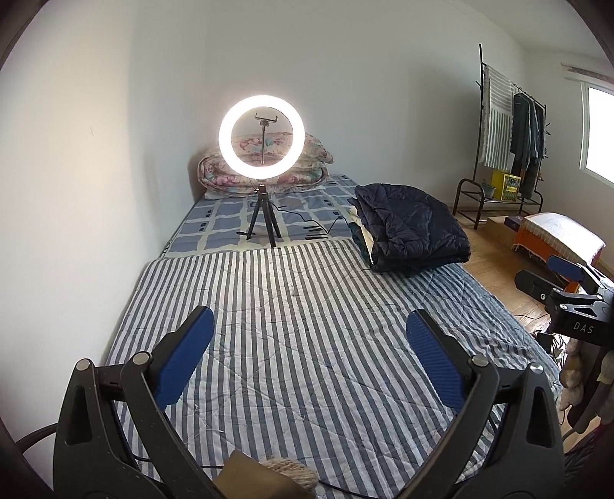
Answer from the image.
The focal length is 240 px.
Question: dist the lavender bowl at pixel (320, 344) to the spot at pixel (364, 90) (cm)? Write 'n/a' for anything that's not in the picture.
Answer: n/a

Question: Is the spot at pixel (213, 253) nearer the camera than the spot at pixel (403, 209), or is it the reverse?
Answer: spot at pixel (403, 209)

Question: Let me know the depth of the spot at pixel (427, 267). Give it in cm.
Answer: 57.7

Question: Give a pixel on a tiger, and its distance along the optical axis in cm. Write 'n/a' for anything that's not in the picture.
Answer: n/a

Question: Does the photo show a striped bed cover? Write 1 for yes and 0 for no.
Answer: 1

